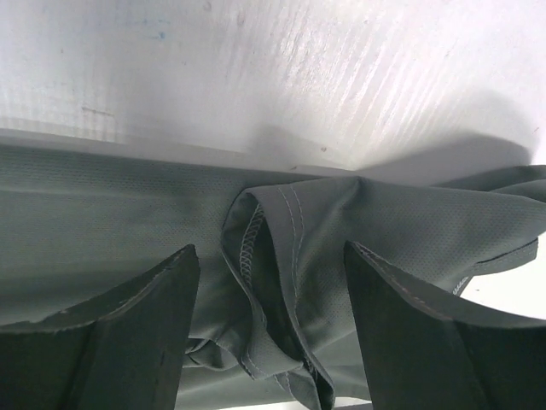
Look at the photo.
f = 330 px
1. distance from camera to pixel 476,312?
Estimated at 2.8 in.
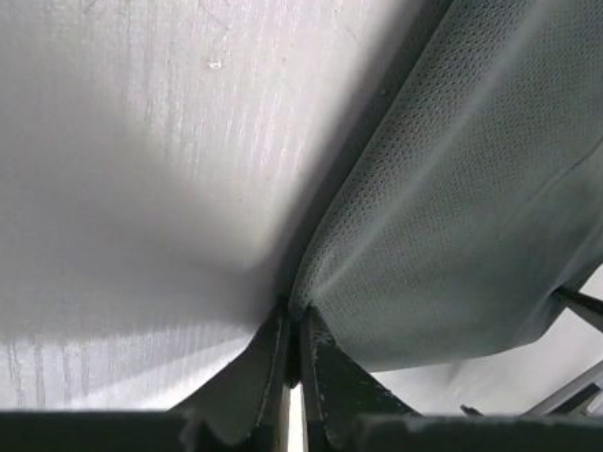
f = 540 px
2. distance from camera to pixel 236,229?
Estimated at 4.7 in.
